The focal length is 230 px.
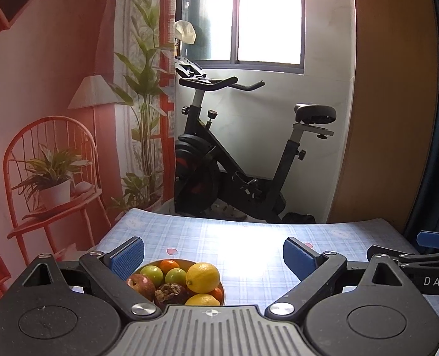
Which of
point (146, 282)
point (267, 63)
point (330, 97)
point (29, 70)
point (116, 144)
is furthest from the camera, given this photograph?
point (267, 63)

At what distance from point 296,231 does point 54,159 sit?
32.54 inches

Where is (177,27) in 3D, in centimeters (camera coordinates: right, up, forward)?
(-29.4, 108.1, 141.8)

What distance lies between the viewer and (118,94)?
863mm

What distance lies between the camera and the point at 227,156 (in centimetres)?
125.8

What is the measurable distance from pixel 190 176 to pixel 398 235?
1.11 meters

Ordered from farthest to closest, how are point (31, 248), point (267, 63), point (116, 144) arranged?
point (267, 63)
point (116, 144)
point (31, 248)

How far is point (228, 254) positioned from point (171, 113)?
2.861 feet

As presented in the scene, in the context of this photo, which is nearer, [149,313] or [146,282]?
[149,313]

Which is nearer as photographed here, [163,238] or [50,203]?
[163,238]

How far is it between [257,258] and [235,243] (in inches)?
2.94

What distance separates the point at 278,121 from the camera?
53.24 inches

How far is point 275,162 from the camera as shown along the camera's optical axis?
144.0 centimetres

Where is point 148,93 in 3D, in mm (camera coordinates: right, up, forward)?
(-330, 395, 1014)

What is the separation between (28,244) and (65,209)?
20.6 centimetres

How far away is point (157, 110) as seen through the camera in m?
1.09

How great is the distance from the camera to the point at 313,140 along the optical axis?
4.216 feet

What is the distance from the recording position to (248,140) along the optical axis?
1.47 metres

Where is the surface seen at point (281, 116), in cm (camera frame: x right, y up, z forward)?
(36.5, 36.5, 133.2)

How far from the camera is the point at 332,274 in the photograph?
0.247 ft

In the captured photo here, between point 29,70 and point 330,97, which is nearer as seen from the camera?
point 29,70

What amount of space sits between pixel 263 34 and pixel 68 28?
4.039 ft

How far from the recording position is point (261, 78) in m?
1.30
